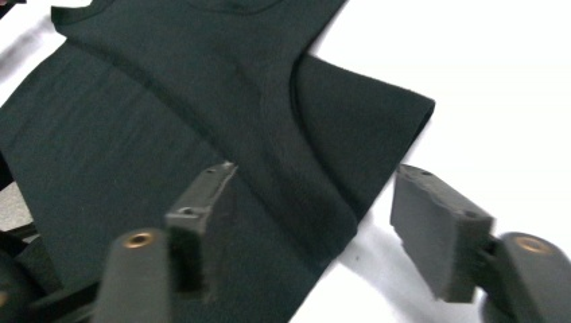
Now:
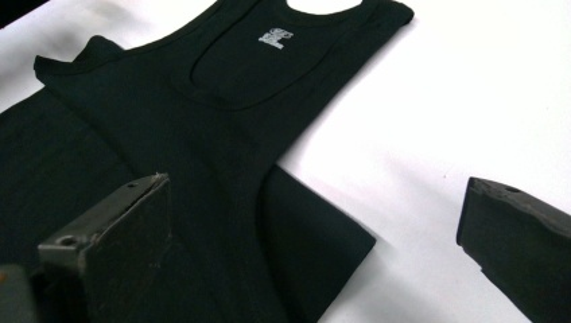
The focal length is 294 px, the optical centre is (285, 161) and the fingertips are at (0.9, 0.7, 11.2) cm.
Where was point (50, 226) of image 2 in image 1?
[89, 159]
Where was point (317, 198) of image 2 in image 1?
[357, 76]
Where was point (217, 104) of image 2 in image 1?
[235, 8]
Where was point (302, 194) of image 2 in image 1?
[339, 74]
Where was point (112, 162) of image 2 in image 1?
[137, 91]
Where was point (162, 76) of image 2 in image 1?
out of view
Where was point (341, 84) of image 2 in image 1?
out of view
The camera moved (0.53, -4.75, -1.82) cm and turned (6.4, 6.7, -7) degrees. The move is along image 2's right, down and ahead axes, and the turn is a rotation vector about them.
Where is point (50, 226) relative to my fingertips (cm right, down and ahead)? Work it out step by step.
Match in image 1: (89, 159)
Lens distortion: small
Without the rotation = (89, 159) rotated by (-6.4, -6.7, 7) degrees = (35, 165)
Parallax in y = 165 - 226 = -61 px
Pixels from centre = 165 - 161 = 4 px
Depth = (focal length · move down - pixels from centre · move ahead) / parallax = (294 · (-4.75) - 4 · (-1.82)) / (-61) = (-1396.5 - (-7.28)) / (-61) = -1389.22 / (-61) = 22.8 cm
Right of the camera ≈ -18.4 cm
Down from the camera ≈ 5.1 cm
Offset = (right, down, depth) - fingertips = (-18.4, 5.1, 22.8) - (0.9, 0.7, 11.2) = (-19.3, 4.4, 11.6) cm
Between the fingers? no
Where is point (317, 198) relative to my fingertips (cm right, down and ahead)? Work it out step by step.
Match in image 1: (357, 76)
Lens distortion: small
Without the rotation = (357, 76) rotated by (-6.4, -6.7, 7) degrees = (328, 119)
Parallax in y = 119 - 198 = -79 px
Pixels from centre = 119 - 161 = -42 px
Depth = (focal length · move down - pixels from centre · move ahead) / parallax = (294 · (-4.75) - (-42) · (-1.82)) / (-79) = (-1396.5 - 76.44) / (-79) = -1472.94 / (-79) = 18.6 cm
Right of the camera = (x - centre x) · depth / focal length = (317 - 285) · 18.6 / 294 = 2.0 cm
Down from the camera = (y - centre y) · depth / focal length = (198 - 161) · 18.6 / 294 = 2.3 cm
Offset = (right, down, depth) - fingertips = (2.0, 2.3, 18.6) - (0.9, 0.7, 11.2) = (1.1, 1.6, 7.4) cm
Between the fingers? no
